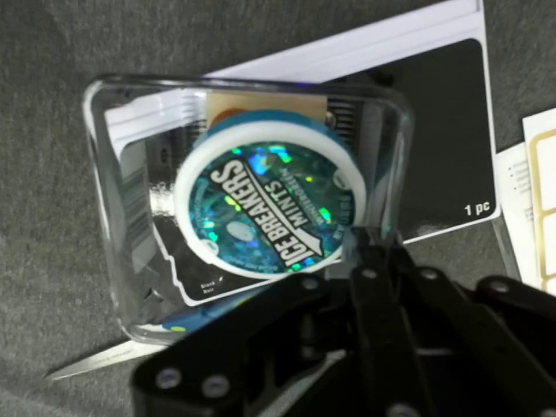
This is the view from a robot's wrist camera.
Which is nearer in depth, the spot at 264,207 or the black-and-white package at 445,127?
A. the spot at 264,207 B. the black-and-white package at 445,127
A
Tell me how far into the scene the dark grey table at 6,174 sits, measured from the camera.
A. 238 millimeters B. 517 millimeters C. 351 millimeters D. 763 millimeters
A
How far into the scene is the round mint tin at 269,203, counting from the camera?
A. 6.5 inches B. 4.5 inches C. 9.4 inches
A
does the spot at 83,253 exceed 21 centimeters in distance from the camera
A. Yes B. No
A
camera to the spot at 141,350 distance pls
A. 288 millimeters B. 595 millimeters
A
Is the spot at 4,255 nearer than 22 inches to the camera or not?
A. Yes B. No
A
